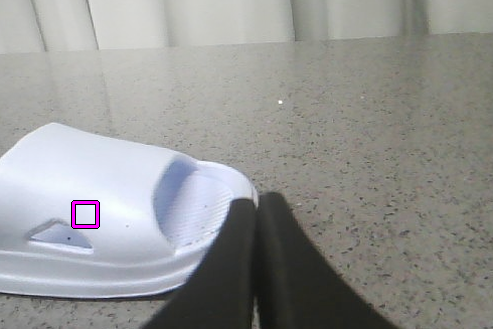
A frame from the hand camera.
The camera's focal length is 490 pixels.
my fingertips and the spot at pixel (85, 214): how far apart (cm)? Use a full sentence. From the fingertips, the distance to the spot at pixel (85, 214) comes to 13.8 cm.
